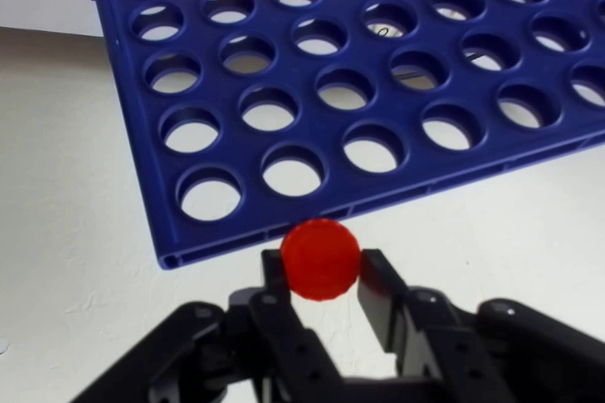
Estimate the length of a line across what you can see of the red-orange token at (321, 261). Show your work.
Real size ≈ 2.9 cm
Edges: (312, 220), (331, 299)
Apparent size = √((331 - 312)² + (299 - 220)²) = 81 px
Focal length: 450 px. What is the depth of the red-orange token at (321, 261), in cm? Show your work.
Distance from the camera = focal length · real size / apparent size = 450 · 2.9 / 81 = 16.1 cm
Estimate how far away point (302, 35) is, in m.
0.21
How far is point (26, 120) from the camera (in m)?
0.35
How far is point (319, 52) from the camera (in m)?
0.21
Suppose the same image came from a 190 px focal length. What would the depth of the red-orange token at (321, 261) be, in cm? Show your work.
Distance from the camera = focal length · real size / apparent size = 190 · 2.9 / 81 = 6.8 cm
